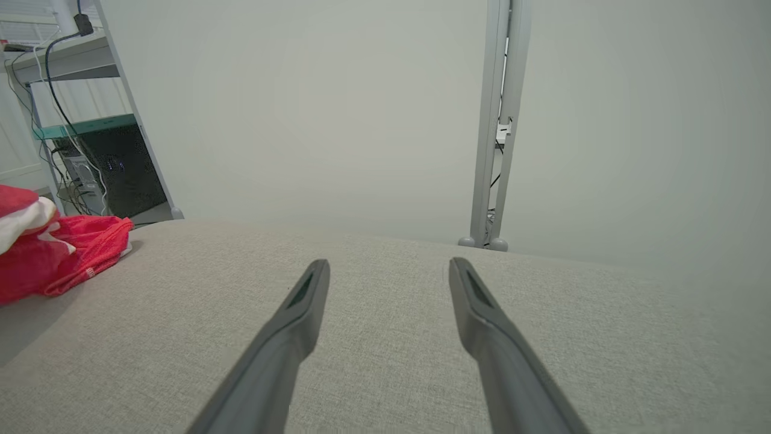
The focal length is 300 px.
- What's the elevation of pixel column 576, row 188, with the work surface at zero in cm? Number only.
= 2.0
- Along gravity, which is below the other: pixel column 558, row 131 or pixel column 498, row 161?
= pixel column 498, row 161
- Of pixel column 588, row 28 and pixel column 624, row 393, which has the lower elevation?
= pixel column 624, row 393
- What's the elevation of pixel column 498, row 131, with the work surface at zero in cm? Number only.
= 12.5
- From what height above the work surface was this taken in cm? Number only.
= 18.4
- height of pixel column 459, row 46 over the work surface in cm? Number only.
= 27.2
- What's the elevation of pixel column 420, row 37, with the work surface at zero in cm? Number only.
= 29.2
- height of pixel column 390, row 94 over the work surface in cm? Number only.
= 19.6
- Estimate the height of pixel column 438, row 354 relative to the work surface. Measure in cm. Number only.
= 0.0
